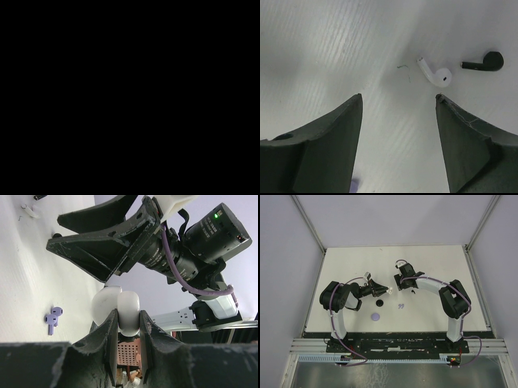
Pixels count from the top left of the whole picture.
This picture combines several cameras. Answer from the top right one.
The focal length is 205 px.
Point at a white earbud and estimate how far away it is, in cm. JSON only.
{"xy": [435, 74], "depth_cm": 17.4}
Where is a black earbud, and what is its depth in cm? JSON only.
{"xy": [485, 62], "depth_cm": 16.5}
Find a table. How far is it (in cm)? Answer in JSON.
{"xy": [339, 12], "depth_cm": 16.5}
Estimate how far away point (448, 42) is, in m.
0.168
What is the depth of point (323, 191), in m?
0.078
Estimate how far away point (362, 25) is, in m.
0.167
